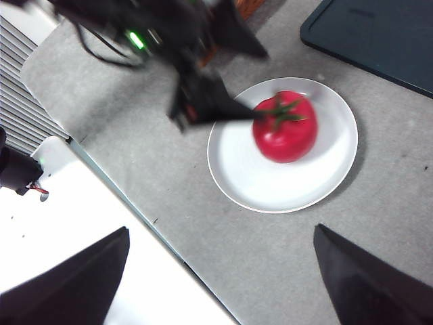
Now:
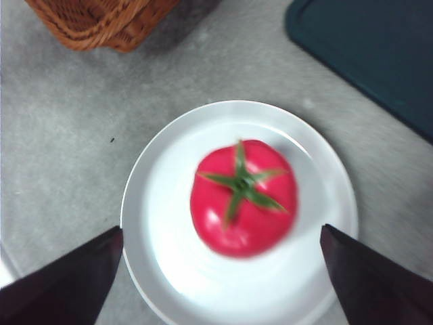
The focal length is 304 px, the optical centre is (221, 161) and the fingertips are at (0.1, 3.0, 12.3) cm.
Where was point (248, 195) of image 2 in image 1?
[285, 117]
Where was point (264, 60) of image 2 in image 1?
[289, 58]
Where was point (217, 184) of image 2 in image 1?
[267, 115]
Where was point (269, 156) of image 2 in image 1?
[296, 95]
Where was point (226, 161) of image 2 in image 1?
[270, 102]
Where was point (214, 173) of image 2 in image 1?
[264, 109]
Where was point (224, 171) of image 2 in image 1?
[270, 107]
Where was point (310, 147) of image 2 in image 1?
[323, 97]
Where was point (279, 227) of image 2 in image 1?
[306, 133]
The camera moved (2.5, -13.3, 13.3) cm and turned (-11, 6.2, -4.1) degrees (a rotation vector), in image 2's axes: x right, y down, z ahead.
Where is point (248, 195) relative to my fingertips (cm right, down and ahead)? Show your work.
Same point in image 1: (285, 117)
Lens distortion: small
With the camera's turn undone = (285, 117) rotated by (11, -6.2, 4.1) degrees = (259, 60)
Disparity in y = 60 - 195 = -135 px
Pixels from centre = 60 - 161 = -101 px
Depth = (focal length * move down - pixels from centre * move ahead) / disparity = (304 * (-13.3) - (-101) * 13.3) / (-135) = (-4043.2 - (-1343.3)) / (-135) = -2699.9 / (-135) = 20.0 cm
Right of the camera = (x - centre x) * depth / focal length = (248 - 221) * 20.0 / 304 = 1.8 cm
Down from the camera = (y - centre y) * depth / focal length = (195 - 161) * 20.0 / 304 = 2.2 cm
Offset = (right, down, depth) - fingertips = (1.8, 2.2, 20.0) - (0.1, 3.0, 12.3) = (1.7, -0.8, 7.7) cm
Between the fingers? no
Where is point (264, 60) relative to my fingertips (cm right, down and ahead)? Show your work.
Same point in image 1: (289, 58)
Lens distortion: small
With the camera's turn undone = (289, 58) rotated by (11, -6.2, 4.1) degrees = (269, -5)
Disparity in y = -5 - 60 = -65 px
Pixels from centre = -5 - 161 = -166 px
Depth = (focal length * move down - pixels from centre * move ahead) / disparity = (304 * (-13.3) - (-166) * 13.3) / (-65) = (-4043.2 - (-2207.8)) / (-65) = -1835.4 / (-65) = 28.2 cm
Right of the camera = (x - centre x) * depth / focal length = (264 - 221) * 28.2 / 304 = 4.0 cm
Down from the camera = (y - centre y) * depth / focal length = (60 - 161) * 28.2 / 304 = -9.4 cm
Offset = (right, down, depth) - fingertips = (4.0, -9.4, 28.2) - (0.1, 3.0, 12.3) = (3.9, -12.4, 15.9) cm
Between the fingers? no
